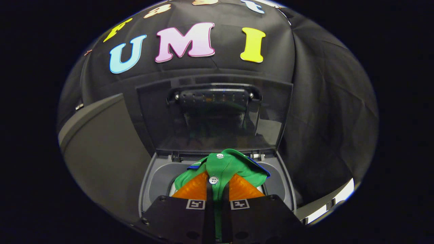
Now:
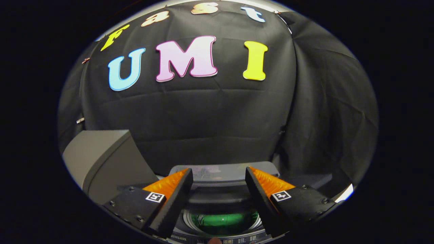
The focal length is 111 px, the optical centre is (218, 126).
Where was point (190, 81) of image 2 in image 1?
[188, 60]
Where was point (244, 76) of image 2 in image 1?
[242, 57]
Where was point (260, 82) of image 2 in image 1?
[257, 64]
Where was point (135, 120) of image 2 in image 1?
[133, 100]
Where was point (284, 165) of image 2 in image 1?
[282, 151]
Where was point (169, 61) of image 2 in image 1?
[169, 44]
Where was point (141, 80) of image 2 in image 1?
[141, 62]
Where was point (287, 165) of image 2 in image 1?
[285, 151]
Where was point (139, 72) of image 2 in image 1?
[139, 55]
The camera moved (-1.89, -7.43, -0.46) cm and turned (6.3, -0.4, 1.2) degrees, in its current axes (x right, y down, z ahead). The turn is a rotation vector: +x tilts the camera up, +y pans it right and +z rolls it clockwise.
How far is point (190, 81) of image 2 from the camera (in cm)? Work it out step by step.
Same point in image 1: (188, 60)
Lens distortion: too large to triangulate
Depth ≈ 55.7 cm
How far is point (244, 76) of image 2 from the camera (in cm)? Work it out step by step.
Same point in image 1: (242, 57)
Lens distortion: too large to triangulate
Depth ≈ 58.2 cm
